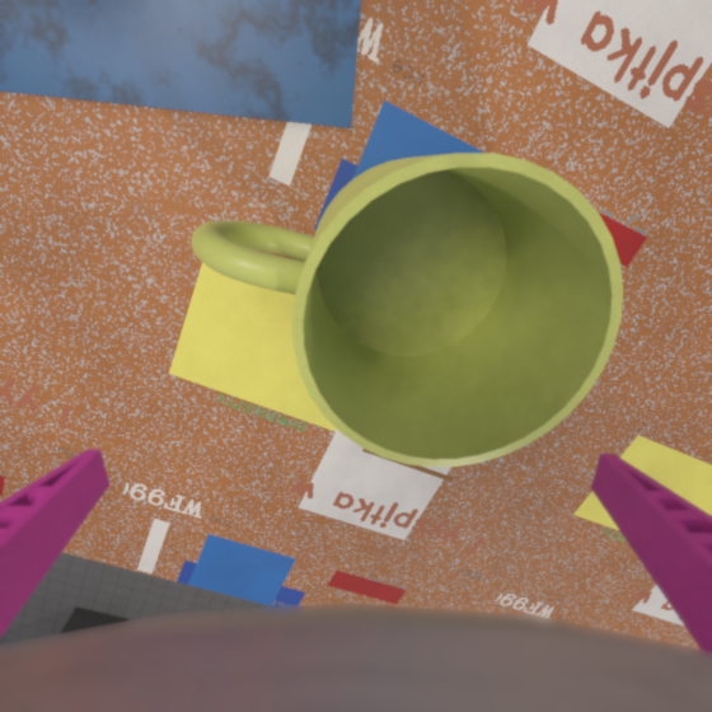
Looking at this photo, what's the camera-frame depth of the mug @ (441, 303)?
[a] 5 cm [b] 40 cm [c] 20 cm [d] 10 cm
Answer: c
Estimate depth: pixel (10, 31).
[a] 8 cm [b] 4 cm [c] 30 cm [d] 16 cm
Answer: d
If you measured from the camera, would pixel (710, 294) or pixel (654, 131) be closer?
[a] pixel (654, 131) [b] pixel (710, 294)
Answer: a
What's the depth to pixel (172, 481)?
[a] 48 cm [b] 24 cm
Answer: b
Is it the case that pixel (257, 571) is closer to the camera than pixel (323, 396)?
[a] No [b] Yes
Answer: a
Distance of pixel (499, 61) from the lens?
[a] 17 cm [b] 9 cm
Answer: a
